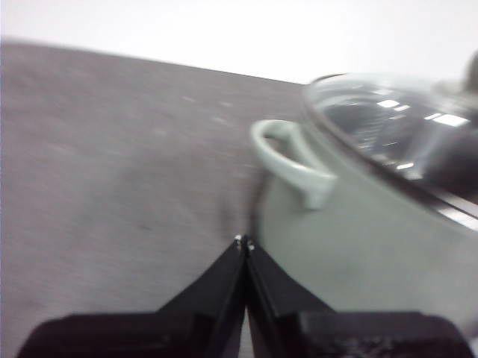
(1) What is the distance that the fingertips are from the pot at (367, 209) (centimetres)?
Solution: 7.3
